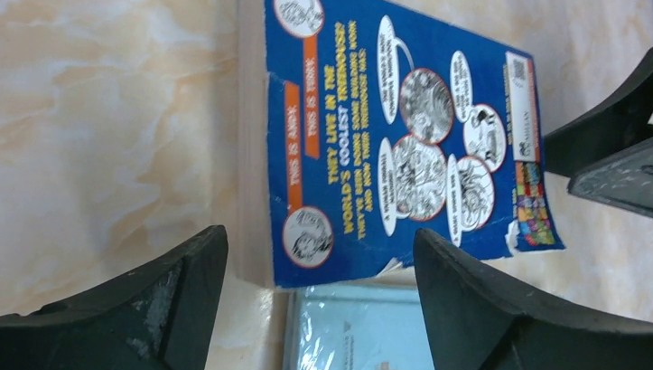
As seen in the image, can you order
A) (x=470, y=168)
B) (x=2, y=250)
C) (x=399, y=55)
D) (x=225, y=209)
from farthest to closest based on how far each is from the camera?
1. (x=470, y=168)
2. (x=399, y=55)
3. (x=225, y=209)
4. (x=2, y=250)

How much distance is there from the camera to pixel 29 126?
0.127 metres

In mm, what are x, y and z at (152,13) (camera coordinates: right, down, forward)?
(-68, -67, 151)

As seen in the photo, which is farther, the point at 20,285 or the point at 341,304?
the point at 341,304

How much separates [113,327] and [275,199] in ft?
0.266

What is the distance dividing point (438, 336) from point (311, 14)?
0.131 meters

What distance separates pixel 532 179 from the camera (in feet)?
0.804

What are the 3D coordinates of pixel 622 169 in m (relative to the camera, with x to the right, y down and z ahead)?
(0.159, -0.008, 0.211)

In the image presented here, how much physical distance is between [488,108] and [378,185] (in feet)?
0.319

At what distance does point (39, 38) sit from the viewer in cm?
13.0

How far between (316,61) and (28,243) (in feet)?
0.405

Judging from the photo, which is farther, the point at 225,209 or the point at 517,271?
the point at 517,271

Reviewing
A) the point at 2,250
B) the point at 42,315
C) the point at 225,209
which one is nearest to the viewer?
the point at 42,315

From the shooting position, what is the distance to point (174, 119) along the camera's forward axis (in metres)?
0.154

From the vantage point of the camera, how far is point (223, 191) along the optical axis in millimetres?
163

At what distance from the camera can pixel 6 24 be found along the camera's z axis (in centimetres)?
12.5

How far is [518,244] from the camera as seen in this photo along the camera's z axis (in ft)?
0.738

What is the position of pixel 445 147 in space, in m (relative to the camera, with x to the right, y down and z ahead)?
(0.061, -0.019, 0.202)

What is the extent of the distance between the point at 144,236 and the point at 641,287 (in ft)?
1.556

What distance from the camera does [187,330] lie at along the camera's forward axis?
0.349ft

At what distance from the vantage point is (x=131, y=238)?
143mm

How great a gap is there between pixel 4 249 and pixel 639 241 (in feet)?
1.672

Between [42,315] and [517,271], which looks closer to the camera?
[42,315]
